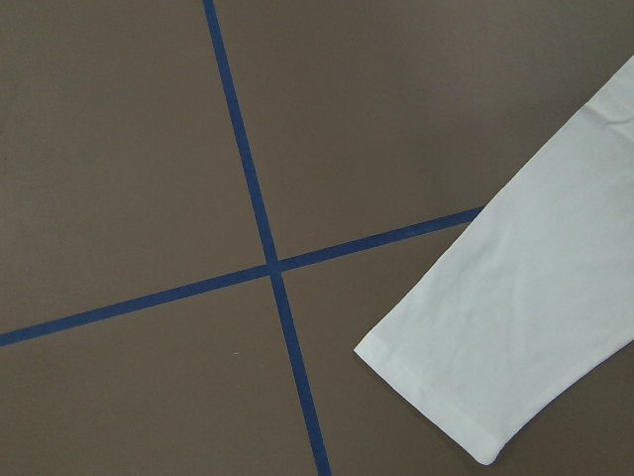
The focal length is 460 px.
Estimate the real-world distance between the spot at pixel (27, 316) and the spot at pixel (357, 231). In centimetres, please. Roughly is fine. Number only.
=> 28
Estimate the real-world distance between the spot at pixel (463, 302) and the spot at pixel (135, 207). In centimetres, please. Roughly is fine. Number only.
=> 29
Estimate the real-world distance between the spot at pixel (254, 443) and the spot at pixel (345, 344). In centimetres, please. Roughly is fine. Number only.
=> 10
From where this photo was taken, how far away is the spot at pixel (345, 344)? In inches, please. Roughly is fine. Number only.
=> 15
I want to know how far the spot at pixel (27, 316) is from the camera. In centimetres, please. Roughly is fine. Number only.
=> 38
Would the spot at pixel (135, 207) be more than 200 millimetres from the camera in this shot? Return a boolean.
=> True
